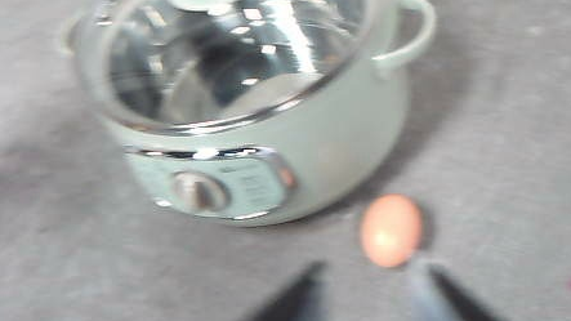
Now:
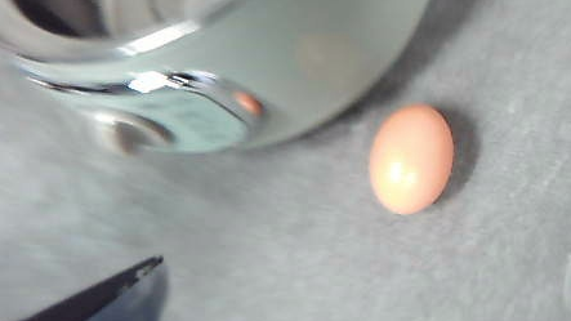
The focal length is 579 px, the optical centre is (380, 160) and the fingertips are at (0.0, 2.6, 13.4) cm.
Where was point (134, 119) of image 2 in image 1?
[210, 180]
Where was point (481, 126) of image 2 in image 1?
[436, 214]
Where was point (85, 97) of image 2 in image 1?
[177, 161]
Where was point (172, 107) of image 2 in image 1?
[239, 171]
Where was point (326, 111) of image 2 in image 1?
[333, 194]
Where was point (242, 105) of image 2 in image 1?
[283, 178]
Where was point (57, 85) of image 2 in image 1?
[150, 151]
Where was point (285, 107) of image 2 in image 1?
[310, 184]
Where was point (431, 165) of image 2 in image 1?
[406, 235]
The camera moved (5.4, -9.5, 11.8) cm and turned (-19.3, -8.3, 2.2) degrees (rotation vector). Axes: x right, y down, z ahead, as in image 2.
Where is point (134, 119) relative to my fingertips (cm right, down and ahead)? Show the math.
Same point in image 1: (210, 180)
Lens distortion: small
Without the rotation = (210, 180) rotated by (19.3, 8.3, -2.2) degrees = (290, -13)
Parallax in x = 290 - 134 = 156 px
Pixels from centre = 290 - 380 = -90 px
Depth = (focal length × move right - pixels from centre × move ahead) / parallax = (579 × 5.4 - (-90) × 11.8) / 156 = (3126.6 - (-1062)) / 156 = 4188.6 / 156 = 26.9 cm
Right of the camera = (x - centre x) × depth / focal length = (134 - 380) × 26.9 / 579 = -11.4 cm
Down from the camera = (y - centre y) × depth / focal length = (119 - 160) × 26.9 / 579 = -1.9 cm
Offset = (right, down, depth) - fingertips = (-11.4, -1.9, 26.9) - (0.0, 2.6, 13.4) = (-11.4, -4.5, 13.5) cm
Between the fingers? no
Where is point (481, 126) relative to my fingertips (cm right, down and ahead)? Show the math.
Same point in image 1: (436, 214)
Lens distortion: small
Without the rotation = (436, 214) rotated by (19.3, 8.3, -2.2) degrees = (524, 10)
Parallax in y = 10 - 126 = -116 px
Pixels from centre = 10 - 160 = -150 px
Depth = (focal length × move down - pixels from centre × move ahead) / parallax = (579 × (-9.5) - (-150) × 11.8) / (-116) = (-5500.5 - (-1770)) / (-116) = -3730.5 / (-116) = 32.2 cm
Right of the camera = (x - centre x) × depth / focal length = (481 - 380) × 32.2 / 579 = 5.6 cm
Down from the camera = (y - centre y) × depth / focal length = (126 - 160) × 32.2 / 579 = -1.9 cm
Offset = (right, down, depth) - fingertips = (5.6, -1.9, 32.2) - (0.0, 2.6, 13.4) = (5.6, -4.5, 18.8) cm
Between the fingers? no
